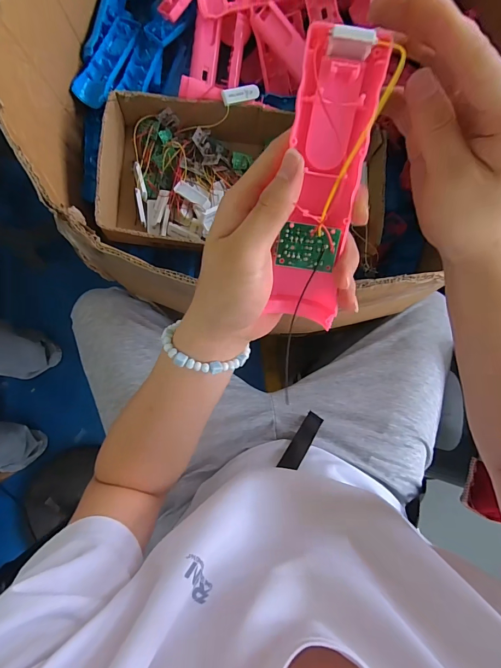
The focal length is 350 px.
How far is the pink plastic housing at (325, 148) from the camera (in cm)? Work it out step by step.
Edge pixels: (357, 28), (299, 317)
Real span ~ 17.3 cm
Span in pixels = sqrt((357 - 299)**2 + (317 - 28)**2) = 295 px
Distance from the camera = focal length * real span / span in pixels = 350 * 17.3 / 295 = 20.5 cm
